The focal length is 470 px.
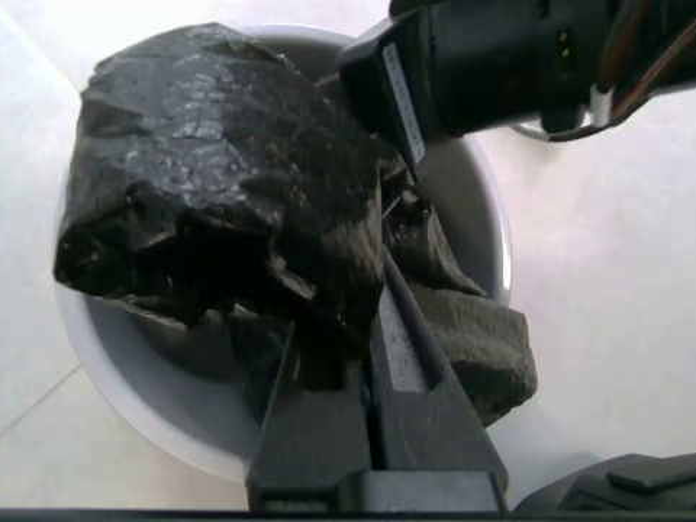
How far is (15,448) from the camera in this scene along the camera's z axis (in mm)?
379

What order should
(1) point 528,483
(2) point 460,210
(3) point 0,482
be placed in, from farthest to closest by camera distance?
(1) point 528,483 > (3) point 0,482 > (2) point 460,210

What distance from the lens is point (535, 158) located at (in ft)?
1.93

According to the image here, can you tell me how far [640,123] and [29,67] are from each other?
2.330 ft

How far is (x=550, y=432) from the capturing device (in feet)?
1.82

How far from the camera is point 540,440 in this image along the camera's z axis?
551 mm

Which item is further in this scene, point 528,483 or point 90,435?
point 528,483

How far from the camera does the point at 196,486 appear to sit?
42.5 cm

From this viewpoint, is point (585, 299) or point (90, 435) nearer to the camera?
point (90, 435)

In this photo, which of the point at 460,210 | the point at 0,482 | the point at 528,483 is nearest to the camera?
the point at 460,210

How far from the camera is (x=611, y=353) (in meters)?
0.59

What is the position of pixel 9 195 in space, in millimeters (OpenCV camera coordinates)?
(-307, -60, 401)

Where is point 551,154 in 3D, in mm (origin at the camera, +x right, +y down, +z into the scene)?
(244, -129, 596)

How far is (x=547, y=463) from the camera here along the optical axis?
1.804ft

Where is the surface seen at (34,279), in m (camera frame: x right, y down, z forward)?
(-0.282, 0.016, 0.399)

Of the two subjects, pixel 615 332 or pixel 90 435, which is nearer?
pixel 90 435

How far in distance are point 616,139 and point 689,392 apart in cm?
32.7

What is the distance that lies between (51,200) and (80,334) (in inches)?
11.41

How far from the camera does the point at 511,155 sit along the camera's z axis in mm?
578

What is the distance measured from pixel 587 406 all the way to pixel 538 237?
20.6 centimetres

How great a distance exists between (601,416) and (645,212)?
0.26 metres

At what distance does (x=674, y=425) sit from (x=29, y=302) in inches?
28.77

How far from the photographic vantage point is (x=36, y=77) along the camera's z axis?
42.4 cm
